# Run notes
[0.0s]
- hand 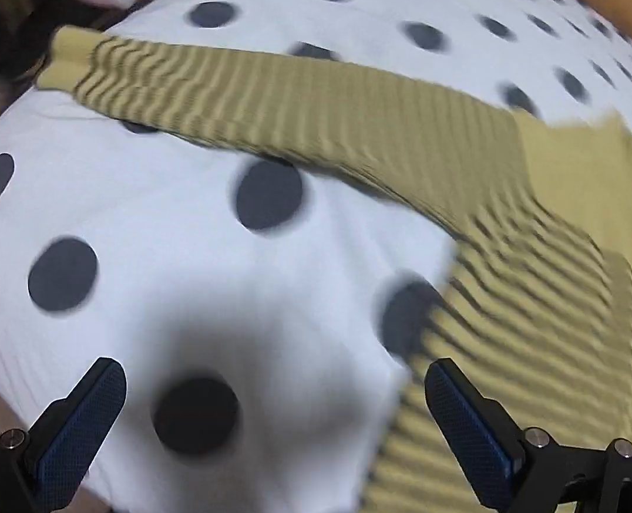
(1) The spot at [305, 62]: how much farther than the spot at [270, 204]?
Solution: 4.8 cm
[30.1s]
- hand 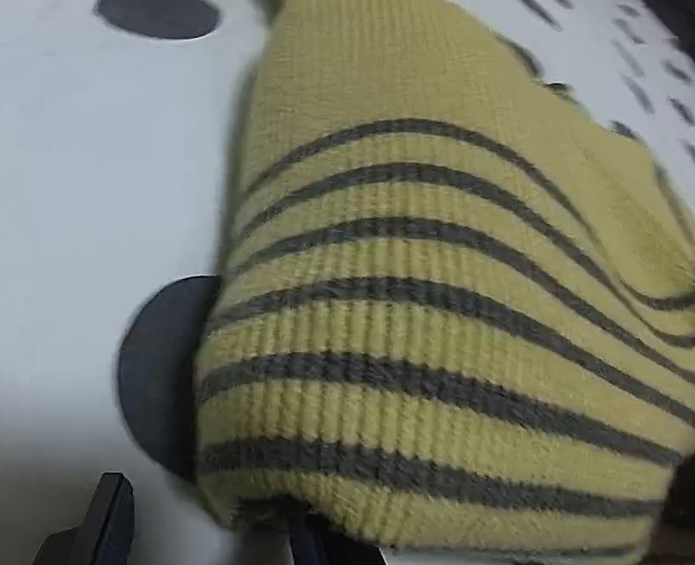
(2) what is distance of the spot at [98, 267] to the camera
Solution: 13.8 cm
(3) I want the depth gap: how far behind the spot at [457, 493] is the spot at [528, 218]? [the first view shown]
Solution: 9.1 cm
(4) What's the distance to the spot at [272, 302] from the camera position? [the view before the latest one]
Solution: 25.3 cm
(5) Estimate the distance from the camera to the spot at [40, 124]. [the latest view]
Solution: 15.2 cm
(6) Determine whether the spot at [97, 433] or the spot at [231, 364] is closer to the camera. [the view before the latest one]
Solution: the spot at [97, 433]
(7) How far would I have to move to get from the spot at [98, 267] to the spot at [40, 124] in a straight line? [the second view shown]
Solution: 6.1 cm
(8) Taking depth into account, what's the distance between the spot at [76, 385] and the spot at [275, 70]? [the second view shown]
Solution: 11.2 cm
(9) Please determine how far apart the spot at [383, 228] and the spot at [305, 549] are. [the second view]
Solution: 6.3 cm
